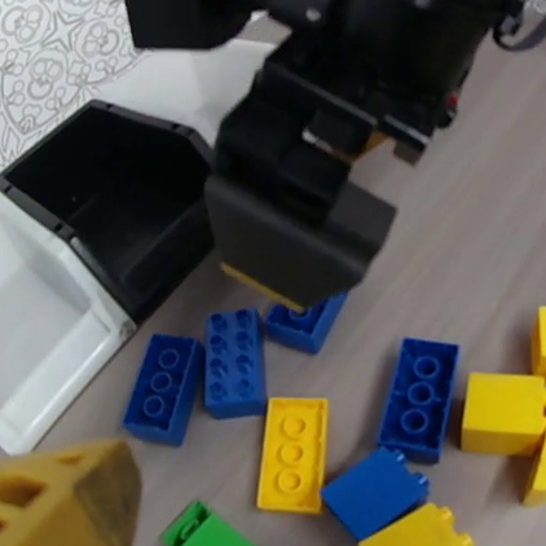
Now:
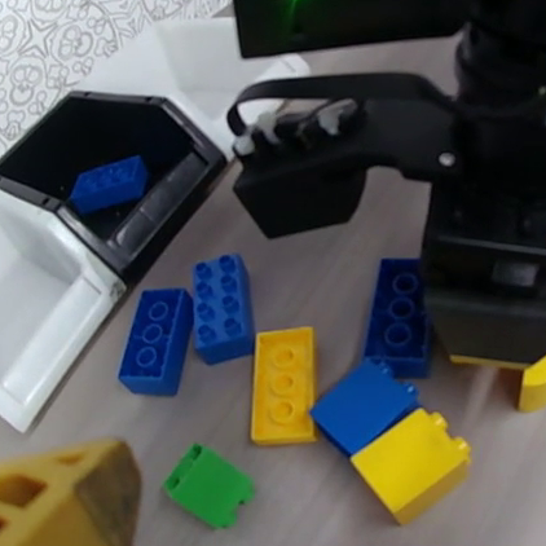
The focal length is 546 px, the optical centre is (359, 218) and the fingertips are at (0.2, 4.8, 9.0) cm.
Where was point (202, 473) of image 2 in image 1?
[203, 534]
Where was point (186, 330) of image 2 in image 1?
[196, 383]
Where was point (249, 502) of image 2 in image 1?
out of view
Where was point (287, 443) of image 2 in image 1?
[292, 512]
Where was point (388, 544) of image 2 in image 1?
out of view
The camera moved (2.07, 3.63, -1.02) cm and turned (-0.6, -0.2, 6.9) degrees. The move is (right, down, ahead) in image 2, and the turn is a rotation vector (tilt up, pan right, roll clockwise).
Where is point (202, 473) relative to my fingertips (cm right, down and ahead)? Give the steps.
Same point in image 1: (203, 534)
Lens distortion: too large to triangulate
Estimated depth ≈ 22.4 cm
Right of the camera ≈ -7.3 cm
Down from the camera ≈ 11.8 cm
From the fingertips = (right, down, depth) - fingertips = (-7.3, 11.8, 22.4) - (0.2, 4.8, 9.0) = (-7.5, 7.0, 13.4) cm
Between the fingers? no
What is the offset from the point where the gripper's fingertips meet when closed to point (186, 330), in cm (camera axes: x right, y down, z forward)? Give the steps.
Same point in image 1: (196, 383)
Lens distortion: too large to triangulate
Estimated depth ≈ 31.0 cm
Right of the camera ≈ -10.3 cm
Down from the camera ≈ 6.7 cm
From the fingertips = (right, down, depth) - fingertips = (-10.3, 6.7, 31.0) - (0.2, 4.8, 9.0) = (-10.5, 1.9, 22.0) cm
Between the fingers? no
